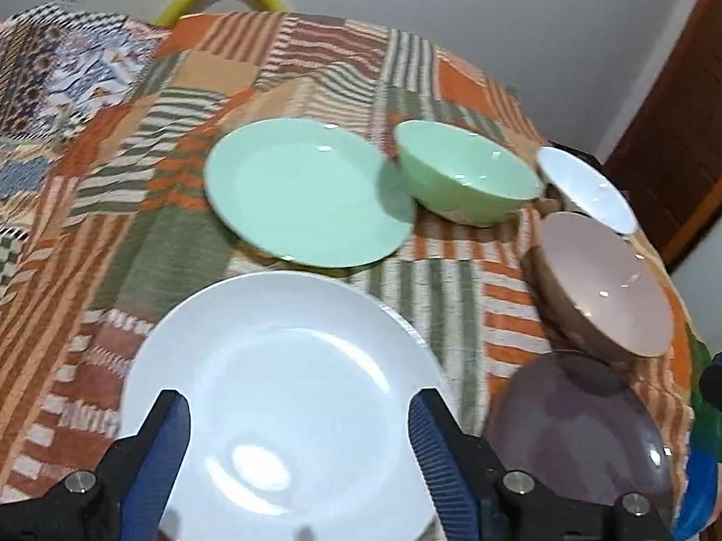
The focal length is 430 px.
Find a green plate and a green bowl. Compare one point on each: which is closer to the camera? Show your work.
Green plate: at (302, 190), depth ≈ 37.4 cm
Green bowl: at (484, 196), depth ≈ 30.9 cm
Comparison: 30.9 < 37.4
Answer: green bowl
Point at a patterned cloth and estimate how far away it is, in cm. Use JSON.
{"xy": [120, 235], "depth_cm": 33.8}
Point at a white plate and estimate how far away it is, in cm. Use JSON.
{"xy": [298, 486], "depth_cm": 22.1}
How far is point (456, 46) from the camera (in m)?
1.481
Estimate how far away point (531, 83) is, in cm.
164.3
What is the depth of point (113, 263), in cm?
31.6
